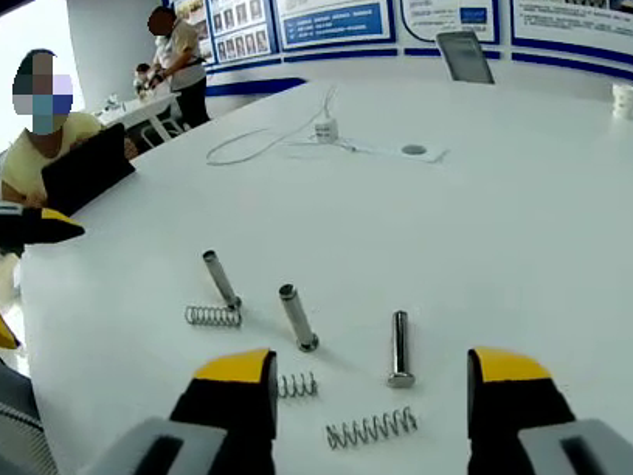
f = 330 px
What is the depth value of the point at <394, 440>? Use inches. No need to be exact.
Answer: 6
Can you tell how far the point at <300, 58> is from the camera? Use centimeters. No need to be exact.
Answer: 263
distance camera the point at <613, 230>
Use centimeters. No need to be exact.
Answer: 24
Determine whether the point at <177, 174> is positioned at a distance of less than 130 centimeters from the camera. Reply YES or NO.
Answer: YES
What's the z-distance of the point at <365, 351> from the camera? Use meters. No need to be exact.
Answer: 0.22
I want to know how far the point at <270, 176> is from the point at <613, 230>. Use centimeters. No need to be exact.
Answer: 47
